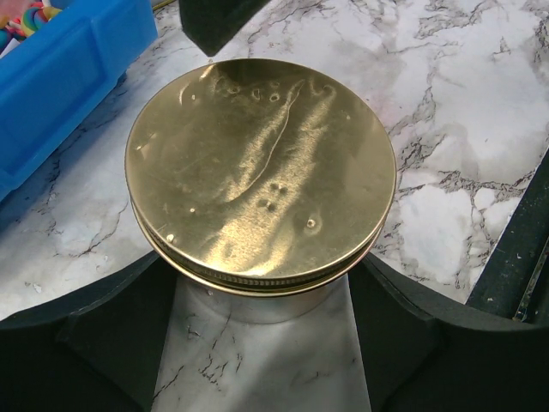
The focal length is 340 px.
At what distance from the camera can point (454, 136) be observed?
0.205 meters

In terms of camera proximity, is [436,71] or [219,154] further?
[436,71]

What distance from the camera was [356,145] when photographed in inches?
4.15

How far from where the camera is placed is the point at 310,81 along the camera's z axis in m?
0.117

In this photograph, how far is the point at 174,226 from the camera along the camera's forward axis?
3.47 inches

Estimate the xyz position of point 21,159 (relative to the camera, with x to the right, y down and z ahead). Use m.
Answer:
(-0.105, -0.021, 0.136)

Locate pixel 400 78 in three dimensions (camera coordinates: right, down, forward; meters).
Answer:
(0.083, -0.089, 0.226)

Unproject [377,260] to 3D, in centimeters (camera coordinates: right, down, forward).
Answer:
(3.6, 1.8, 12.0)

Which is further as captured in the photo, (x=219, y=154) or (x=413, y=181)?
(x=413, y=181)

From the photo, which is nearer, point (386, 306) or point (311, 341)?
point (386, 306)

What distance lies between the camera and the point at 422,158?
0.640ft

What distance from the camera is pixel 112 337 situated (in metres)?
0.088

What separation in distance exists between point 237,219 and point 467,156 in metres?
0.168

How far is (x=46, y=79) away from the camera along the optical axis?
0.134 m

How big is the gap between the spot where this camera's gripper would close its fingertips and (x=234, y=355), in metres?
0.044

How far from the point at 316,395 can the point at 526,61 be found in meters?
0.278

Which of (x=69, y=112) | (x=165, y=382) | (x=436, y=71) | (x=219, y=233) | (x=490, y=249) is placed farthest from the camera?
(x=436, y=71)

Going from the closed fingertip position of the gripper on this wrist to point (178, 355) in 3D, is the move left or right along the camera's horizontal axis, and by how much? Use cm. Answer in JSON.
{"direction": "left", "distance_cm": 3.3}

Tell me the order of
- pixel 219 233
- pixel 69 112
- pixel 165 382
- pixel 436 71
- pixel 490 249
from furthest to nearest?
pixel 436 71, pixel 490 249, pixel 69 112, pixel 165 382, pixel 219 233

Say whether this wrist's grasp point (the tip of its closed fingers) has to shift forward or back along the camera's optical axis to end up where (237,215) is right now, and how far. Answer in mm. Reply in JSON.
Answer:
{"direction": "back", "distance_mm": 58}

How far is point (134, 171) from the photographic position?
94 mm

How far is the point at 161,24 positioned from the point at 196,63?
0.150 feet

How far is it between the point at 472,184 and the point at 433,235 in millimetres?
45

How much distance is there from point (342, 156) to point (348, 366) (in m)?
0.089

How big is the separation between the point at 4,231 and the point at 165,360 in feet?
0.312

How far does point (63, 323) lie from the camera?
0.224ft

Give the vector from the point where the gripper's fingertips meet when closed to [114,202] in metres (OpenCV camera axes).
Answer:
(-0.072, -0.022, 0.014)
